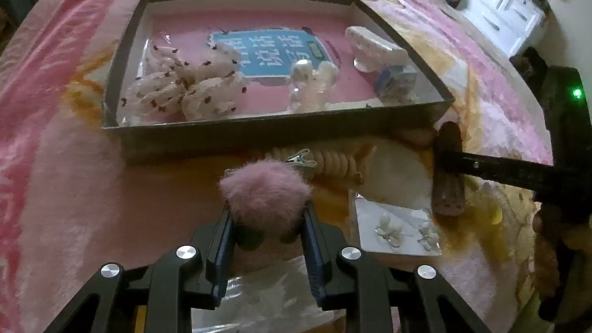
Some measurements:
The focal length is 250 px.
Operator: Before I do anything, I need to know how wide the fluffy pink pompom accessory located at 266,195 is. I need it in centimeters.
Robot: It's about 3.7 centimeters across.
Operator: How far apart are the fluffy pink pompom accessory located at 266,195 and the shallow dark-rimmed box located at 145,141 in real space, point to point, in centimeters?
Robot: I get 8.3 centimeters.
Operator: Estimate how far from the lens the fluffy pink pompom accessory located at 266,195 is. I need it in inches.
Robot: Estimated at 4.1 inches.
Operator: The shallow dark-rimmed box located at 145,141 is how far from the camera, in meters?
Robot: The camera is 0.138 meters from the shallow dark-rimmed box located at 145,141.
